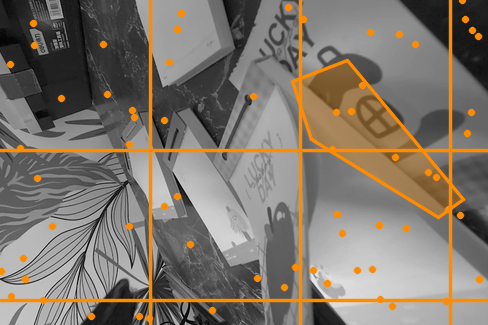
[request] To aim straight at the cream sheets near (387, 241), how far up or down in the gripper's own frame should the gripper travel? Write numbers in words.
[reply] One centimetre up.
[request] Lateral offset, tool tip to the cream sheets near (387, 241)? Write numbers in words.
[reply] Eight centimetres right.
